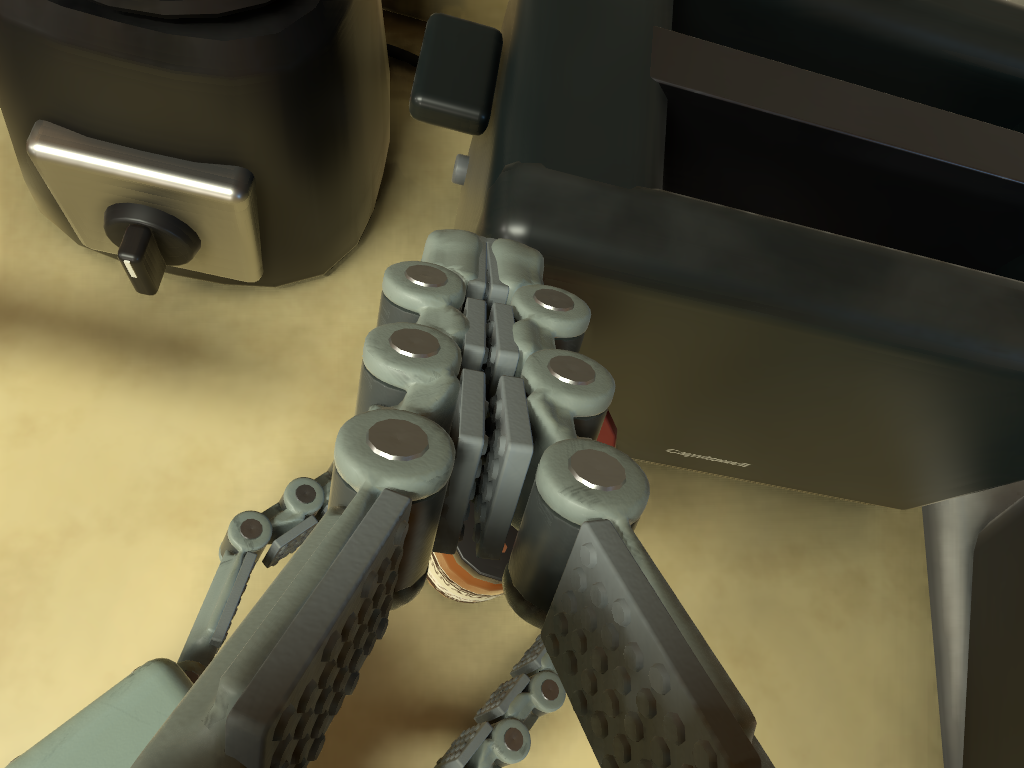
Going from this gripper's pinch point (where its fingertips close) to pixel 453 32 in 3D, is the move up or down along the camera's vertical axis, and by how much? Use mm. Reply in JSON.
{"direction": "up", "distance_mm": 101}

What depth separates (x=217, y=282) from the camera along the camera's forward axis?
347 millimetres

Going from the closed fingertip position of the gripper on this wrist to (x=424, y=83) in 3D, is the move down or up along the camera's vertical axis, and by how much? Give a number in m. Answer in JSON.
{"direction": "up", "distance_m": 0.081}

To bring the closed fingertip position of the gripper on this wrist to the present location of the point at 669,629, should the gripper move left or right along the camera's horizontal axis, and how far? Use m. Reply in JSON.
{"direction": "right", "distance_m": 0.024}

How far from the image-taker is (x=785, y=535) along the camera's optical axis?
37.3 centimetres

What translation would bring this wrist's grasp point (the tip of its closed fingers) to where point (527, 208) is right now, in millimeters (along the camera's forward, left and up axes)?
(44, -11, 33)

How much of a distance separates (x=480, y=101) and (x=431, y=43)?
0.026m

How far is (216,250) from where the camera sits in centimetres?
31.5

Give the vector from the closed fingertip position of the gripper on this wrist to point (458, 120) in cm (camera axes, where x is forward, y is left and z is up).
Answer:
(8.5, 1.0, 7.0)

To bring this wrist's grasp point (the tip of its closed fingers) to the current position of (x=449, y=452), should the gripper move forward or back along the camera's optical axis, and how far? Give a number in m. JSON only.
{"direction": "back", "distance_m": 0.057}

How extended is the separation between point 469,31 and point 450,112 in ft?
0.107

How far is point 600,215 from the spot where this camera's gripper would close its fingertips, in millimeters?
65

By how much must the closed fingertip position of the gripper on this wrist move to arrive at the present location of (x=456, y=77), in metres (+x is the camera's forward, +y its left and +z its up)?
(0.085, 0.011, 0.084)

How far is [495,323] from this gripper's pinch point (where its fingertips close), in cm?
2.4

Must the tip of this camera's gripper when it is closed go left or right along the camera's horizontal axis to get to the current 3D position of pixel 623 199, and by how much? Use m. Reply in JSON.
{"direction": "right", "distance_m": 0.037}

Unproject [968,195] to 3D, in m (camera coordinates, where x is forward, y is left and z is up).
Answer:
(0.250, -0.155, 0.064)

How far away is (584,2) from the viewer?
0.223 m

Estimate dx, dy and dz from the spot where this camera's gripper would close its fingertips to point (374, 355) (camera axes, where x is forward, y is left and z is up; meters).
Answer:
(-0.042, 0.013, -0.009)

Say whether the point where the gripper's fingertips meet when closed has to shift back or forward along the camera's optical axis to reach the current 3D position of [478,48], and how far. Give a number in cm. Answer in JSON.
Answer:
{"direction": "forward", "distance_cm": 9.2}

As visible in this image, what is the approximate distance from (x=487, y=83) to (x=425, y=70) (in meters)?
0.020
